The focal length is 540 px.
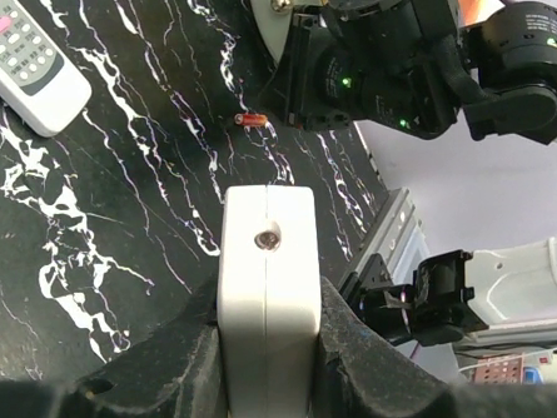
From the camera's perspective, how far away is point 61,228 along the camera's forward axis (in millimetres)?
347

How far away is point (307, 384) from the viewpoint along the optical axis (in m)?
0.117

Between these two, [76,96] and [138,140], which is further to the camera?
[138,140]

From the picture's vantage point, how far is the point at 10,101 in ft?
1.081

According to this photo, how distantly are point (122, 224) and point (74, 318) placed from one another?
78 mm

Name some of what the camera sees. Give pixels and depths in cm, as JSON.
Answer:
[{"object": "white remote control", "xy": [264, 249], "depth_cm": 11.3}]

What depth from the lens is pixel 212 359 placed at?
0.320 feet

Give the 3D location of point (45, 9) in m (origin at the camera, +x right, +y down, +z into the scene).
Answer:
(-0.163, -0.140, 0.377)

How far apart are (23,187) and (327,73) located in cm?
23.3

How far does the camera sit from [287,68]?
47.3 cm

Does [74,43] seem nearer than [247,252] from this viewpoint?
No

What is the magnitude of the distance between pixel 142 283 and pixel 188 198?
9.2 centimetres

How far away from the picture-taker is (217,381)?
0.347 ft

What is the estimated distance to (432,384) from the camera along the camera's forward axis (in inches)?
3.07

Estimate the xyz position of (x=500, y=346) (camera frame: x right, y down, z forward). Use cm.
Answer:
(37.1, 22.9, 89.9)

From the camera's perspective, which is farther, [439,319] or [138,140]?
[439,319]

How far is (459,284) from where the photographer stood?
561mm

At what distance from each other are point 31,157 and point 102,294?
0.326ft
